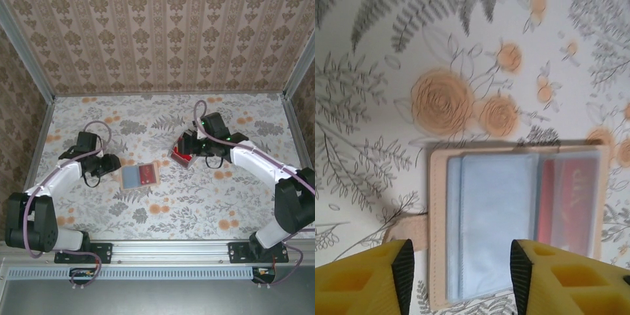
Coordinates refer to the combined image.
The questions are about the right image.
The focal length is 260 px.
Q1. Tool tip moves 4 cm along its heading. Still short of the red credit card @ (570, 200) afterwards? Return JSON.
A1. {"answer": true}

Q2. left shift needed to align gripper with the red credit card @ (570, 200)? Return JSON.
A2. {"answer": false}

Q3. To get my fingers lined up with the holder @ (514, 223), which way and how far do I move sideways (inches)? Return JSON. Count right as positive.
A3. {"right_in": 1.5}

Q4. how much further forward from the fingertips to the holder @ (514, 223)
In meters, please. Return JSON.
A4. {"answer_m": 0.073}

